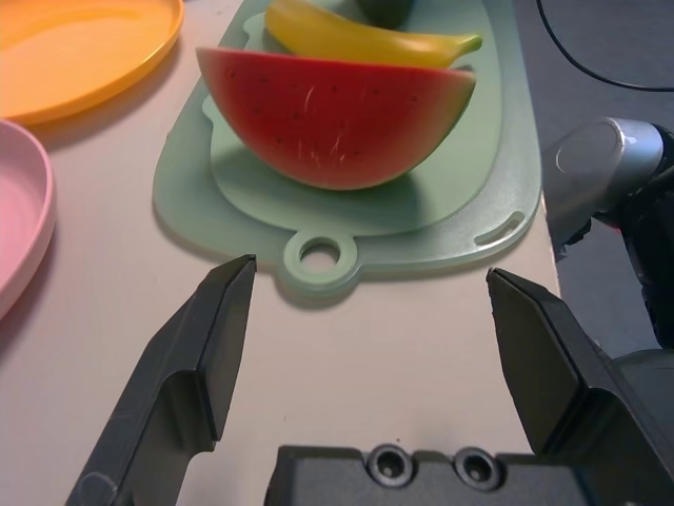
Looking at pixel column 496, row 24 and pixel column 389, row 108, the camera sits closer to pixel column 389, row 108.
Of the pair pixel column 333, row 290 and pixel column 340, row 40, the one farther out is pixel column 340, row 40.
The scene depth at pixel column 167, row 342 is 8.5 centimetres.
